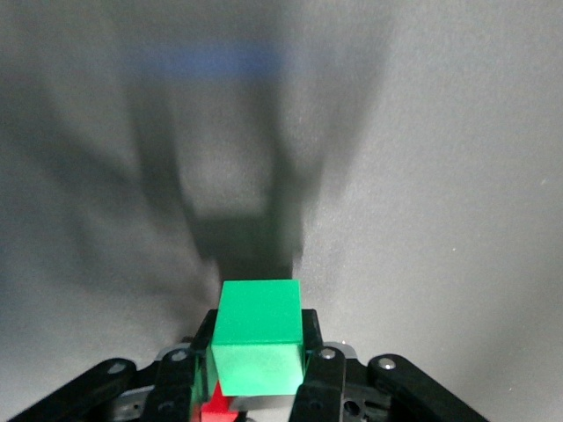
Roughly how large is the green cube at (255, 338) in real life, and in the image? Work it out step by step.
Physical size ~ 4.8 cm
Edges: (255, 280), (255, 396)
Size in the image = 396 - 280 = 116 px
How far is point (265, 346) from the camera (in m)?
0.12
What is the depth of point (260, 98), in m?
0.12
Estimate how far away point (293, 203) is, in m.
0.15
